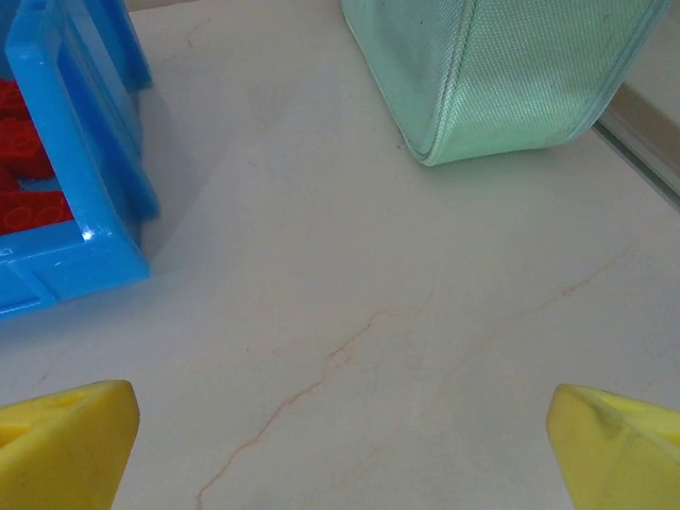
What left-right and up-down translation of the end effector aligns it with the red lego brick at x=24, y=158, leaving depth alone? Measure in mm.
Translate 184 millimetres to the left and 15 millimetres up.
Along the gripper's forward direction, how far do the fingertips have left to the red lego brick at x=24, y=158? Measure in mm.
168 millimetres forward.
